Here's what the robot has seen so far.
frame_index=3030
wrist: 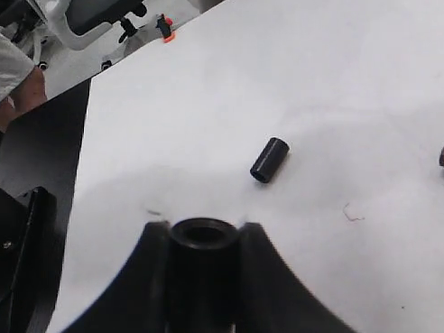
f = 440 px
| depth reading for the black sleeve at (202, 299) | 10.7 cm |
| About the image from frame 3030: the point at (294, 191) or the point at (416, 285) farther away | the point at (294, 191) |
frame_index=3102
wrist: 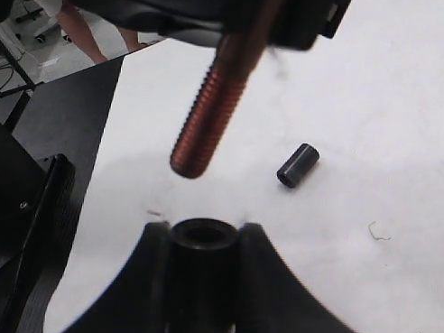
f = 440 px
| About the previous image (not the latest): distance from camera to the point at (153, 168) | 43.4 cm |
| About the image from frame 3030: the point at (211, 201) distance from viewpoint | 36.8 cm |
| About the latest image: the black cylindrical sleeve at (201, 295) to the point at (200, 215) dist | 25.9 cm |
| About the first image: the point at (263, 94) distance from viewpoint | 42.8 cm |
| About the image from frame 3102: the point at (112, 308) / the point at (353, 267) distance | 23.7 cm |
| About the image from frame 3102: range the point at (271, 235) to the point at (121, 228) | 13.9 cm |
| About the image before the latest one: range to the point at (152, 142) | 46.2 cm |
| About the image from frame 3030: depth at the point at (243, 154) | 38.7 cm |
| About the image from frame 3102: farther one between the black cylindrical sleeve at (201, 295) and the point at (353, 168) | the point at (353, 168) |
